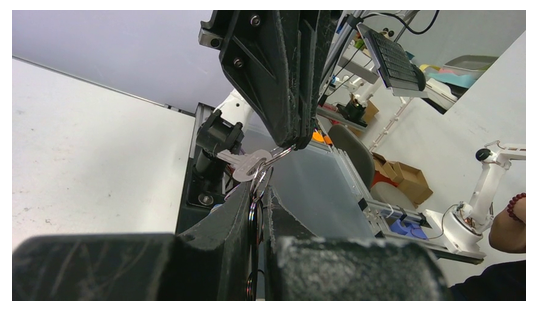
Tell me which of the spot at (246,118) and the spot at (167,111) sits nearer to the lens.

The spot at (246,118)

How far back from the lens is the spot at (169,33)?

About 66.6 centimetres

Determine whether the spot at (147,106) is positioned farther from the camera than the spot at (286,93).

Yes

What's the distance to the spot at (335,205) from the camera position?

About 72.7 centimetres

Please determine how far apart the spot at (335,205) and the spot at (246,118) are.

About 38.4 centimetres

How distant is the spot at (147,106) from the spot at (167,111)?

About 5.0 centimetres

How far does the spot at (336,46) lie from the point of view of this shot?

About 70.6 centimetres

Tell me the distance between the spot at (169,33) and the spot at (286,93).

About 65.2 centimetres

